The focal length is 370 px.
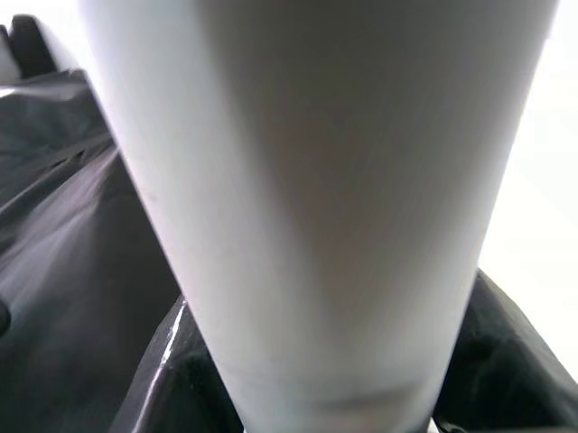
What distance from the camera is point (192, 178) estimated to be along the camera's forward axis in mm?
47

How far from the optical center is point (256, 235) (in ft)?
0.161

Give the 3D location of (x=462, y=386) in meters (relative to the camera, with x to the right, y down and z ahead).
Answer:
(0.029, 0.029, 0.061)

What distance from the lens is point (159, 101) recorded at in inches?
1.70

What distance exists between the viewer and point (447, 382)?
0.062 m

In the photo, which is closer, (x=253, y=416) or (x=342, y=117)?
(x=342, y=117)

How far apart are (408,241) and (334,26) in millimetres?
28

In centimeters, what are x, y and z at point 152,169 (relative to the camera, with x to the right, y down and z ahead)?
(-1.9, -0.6, 5.0)

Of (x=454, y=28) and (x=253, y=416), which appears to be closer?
(x=454, y=28)

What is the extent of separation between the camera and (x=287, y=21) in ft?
0.115

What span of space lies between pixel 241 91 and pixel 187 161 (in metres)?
0.012

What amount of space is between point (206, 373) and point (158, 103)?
0.042 m

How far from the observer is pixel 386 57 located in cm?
3.7

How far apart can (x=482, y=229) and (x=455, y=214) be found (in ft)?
0.035

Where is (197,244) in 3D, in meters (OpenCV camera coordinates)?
(-0.014, 0.005, 0.054)

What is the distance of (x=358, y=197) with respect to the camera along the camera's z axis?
0.146 ft

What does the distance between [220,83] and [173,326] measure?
4.4 cm

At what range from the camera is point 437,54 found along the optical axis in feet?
0.124

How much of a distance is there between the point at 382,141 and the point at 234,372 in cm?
4.2

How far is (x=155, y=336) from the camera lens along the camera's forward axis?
6.5cm

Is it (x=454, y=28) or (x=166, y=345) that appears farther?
(x=166, y=345)
